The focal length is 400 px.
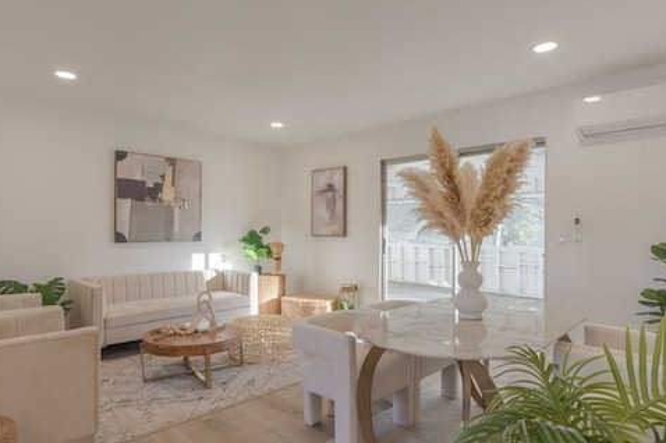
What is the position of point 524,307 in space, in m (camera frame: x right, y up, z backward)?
(1.28, -0.58, -2.68)

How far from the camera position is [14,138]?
12.9 feet

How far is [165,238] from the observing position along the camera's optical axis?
4.94m

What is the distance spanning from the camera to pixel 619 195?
3.41m

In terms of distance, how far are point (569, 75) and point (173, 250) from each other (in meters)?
4.68

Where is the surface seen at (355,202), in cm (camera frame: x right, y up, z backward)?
(31, 25, -546)

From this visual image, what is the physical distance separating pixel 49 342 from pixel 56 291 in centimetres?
221

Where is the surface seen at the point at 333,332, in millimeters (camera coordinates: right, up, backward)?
(3, -617, -2195)

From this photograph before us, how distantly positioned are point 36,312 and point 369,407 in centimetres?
246

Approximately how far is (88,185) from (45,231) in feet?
2.13

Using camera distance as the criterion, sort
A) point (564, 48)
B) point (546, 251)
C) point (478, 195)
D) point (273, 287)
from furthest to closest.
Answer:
point (273, 287), point (546, 251), point (564, 48), point (478, 195)

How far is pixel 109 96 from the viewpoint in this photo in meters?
3.97

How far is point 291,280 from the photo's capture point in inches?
247

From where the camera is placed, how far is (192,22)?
8.28ft

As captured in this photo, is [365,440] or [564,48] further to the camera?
[564,48]

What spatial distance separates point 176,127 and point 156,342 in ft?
10.0

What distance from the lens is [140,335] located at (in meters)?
4.00

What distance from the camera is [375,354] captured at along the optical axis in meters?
2.05

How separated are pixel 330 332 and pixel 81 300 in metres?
2.92

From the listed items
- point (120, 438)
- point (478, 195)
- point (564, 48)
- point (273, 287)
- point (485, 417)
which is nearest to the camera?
point (485, 417)

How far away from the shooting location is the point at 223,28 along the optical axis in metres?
2.60

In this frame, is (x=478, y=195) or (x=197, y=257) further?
(x=197, y=257)

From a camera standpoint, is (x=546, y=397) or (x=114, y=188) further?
(x=114, y=188)
